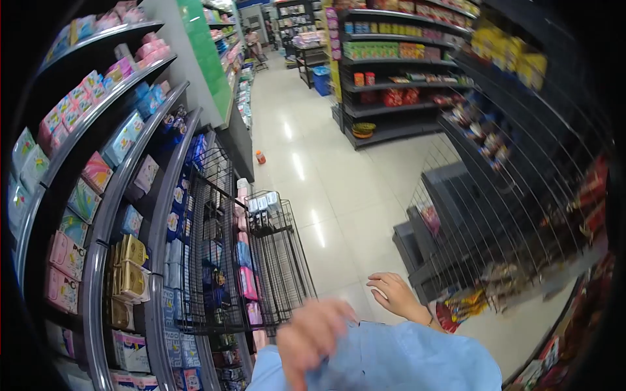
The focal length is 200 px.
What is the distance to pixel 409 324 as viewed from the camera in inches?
13.39

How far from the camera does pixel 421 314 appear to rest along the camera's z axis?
0.340 meters

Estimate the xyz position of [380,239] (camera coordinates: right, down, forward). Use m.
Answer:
(0.514, 0.287, 1.510)

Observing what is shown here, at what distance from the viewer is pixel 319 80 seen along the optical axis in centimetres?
290.9

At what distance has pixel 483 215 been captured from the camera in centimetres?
51.0

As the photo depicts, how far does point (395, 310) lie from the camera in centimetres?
37.1

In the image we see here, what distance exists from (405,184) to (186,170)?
6.439ft

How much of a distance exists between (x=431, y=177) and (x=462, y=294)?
0.686 meters

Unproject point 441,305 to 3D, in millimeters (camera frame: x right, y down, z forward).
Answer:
(788, 640, 953)

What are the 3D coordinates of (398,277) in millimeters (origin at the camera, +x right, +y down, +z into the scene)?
(196, 175, 420)

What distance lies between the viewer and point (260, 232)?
1.201m

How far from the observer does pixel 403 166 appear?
2.030 m

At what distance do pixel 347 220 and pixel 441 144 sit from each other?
1.150 m

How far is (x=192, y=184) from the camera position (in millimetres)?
916

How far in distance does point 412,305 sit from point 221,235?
1.115m

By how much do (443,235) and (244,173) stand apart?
6.024 ft

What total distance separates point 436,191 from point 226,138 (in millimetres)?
1663

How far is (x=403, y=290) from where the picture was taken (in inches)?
14.97
